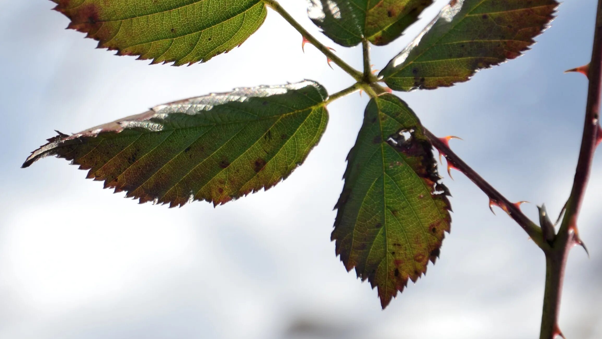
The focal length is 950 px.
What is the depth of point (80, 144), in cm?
16.3
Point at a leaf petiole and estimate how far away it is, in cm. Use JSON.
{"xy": [314, 40], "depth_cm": 17.6}
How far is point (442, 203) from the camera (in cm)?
17.1
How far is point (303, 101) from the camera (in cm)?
17.8
